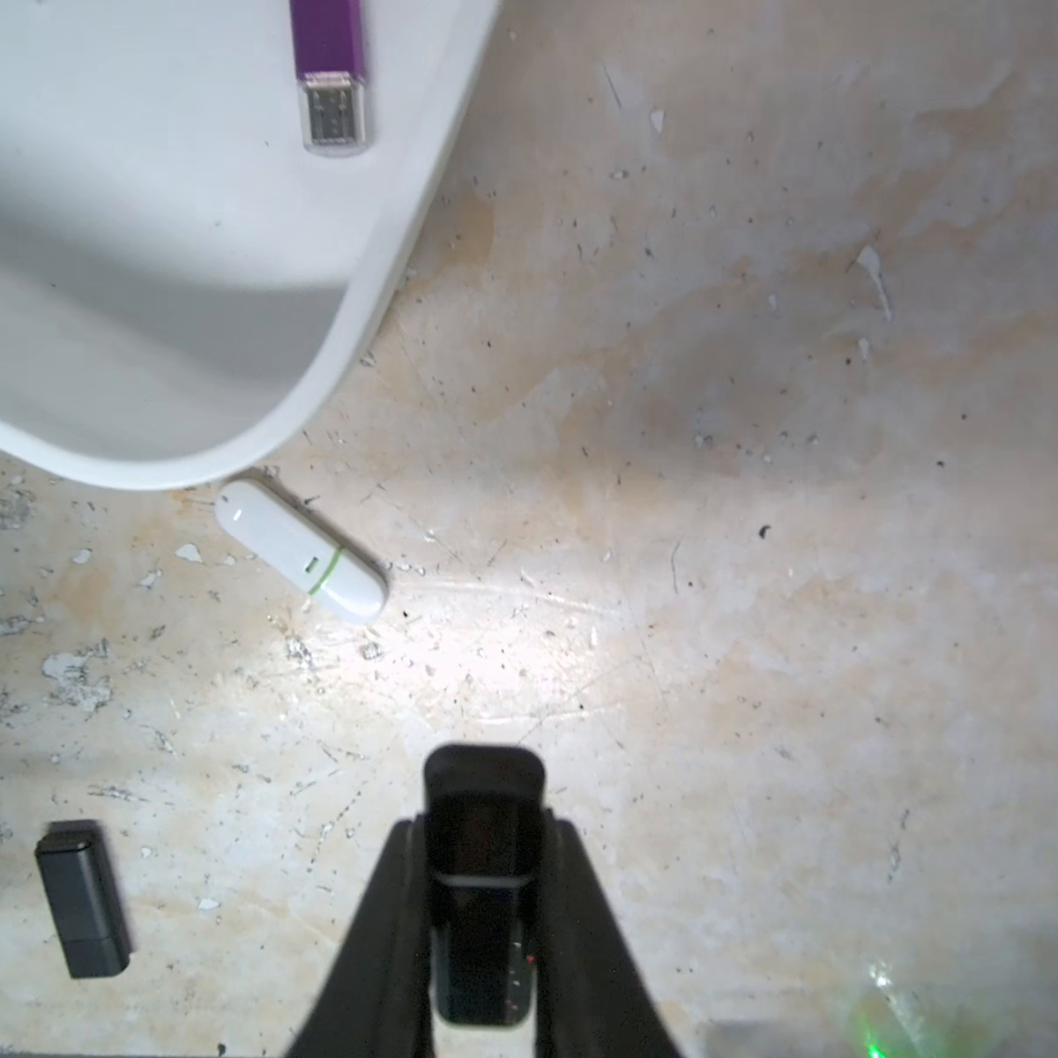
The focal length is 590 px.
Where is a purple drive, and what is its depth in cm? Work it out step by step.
Location: (336, 53)
Endpoints: (298, 78), (365, 73)
Size in pixels = sqrt((365 - 298)**2 + (78 - 73)**2) = 67 px
Real size ~ 1.7 cm
Depth = focal length * real size / size in pixels = 590 * 1.7 / 67 = 15.0 cm
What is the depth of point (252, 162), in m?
0.16
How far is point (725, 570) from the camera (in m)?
0.19
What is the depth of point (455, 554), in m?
0.19
